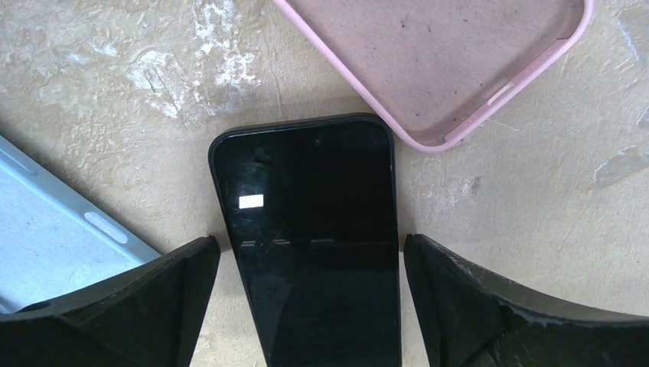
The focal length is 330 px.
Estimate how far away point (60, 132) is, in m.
0.13
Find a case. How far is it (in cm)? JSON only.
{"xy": [438, 59], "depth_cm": 11.8}
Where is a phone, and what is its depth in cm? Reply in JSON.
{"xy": [303, 172], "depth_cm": 12.8}
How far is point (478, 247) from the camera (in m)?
0.15
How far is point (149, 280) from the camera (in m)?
0.09
